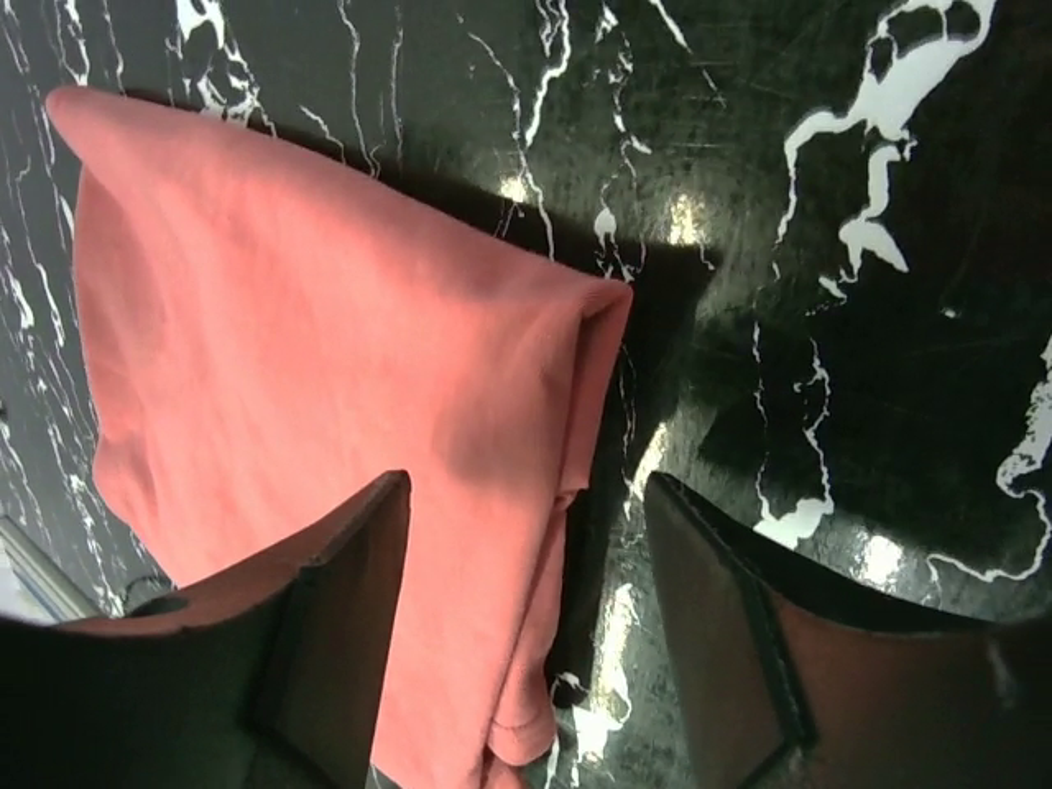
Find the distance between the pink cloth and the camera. 0.192 metres
